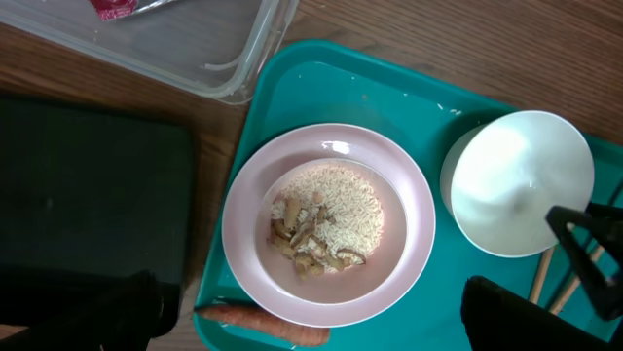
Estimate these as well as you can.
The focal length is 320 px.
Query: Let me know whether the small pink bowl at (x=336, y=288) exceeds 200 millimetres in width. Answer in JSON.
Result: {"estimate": false}
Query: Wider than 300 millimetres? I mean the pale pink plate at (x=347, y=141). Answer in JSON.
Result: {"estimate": false}
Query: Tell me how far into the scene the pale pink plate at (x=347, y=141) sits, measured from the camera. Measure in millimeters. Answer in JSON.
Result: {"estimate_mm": 267}
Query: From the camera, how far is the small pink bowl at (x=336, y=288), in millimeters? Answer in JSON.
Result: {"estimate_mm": 274}
